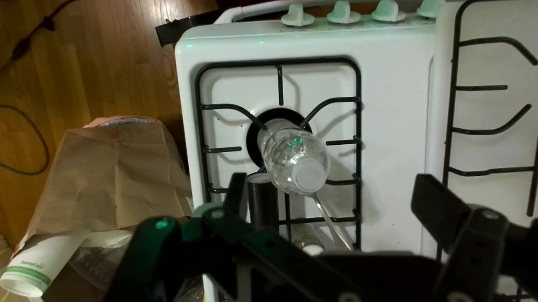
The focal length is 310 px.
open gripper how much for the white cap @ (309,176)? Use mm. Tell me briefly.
I'd say 29 mm.
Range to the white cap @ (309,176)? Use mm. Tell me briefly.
262 mm.
